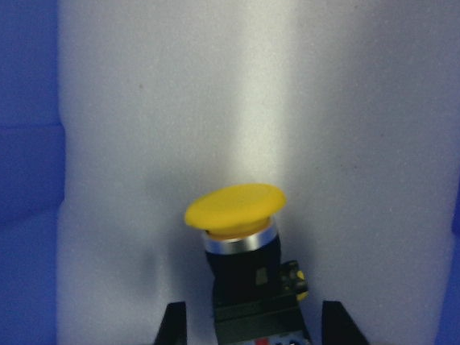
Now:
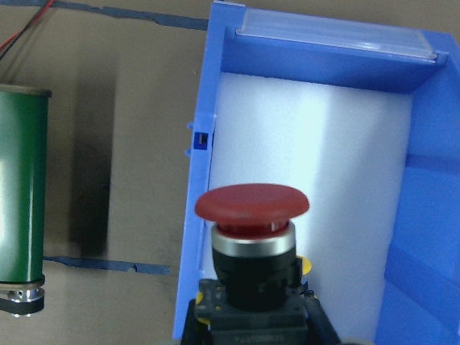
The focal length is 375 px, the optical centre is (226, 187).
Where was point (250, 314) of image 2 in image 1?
moved
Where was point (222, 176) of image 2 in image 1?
[88, 14]
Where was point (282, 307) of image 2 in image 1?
moved
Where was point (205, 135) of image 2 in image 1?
out of view
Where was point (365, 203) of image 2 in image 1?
[408, 67]
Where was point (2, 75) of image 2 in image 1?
out of view
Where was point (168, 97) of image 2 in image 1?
out of view
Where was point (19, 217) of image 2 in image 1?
out of view
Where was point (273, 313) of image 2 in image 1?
moved
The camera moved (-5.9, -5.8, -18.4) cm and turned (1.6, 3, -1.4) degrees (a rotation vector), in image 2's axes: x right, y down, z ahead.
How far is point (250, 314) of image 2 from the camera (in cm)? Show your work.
In image 1: it moved, so can't triangulate
Depth ≈ 13.5 cm
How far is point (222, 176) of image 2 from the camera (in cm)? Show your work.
In image 1: (88, 14)
Lens distortion: small
Without the rotation = (88, 14) rotated by (-1.6, -3, 1.4) degrees = (71, 20)
Disparity in y = 20 - 176 = -156 px
Pixels from centre = 20 - 187 = -167 px
Depth = (focal length × move down - pixels from centre × move ahead) / disparity = (375 × (-5.8) - (-167) × (-18.4)) / (-156) = (-2175 - 3072.8) / (-156) = -5247.8 / (-156) = 33.6 cm
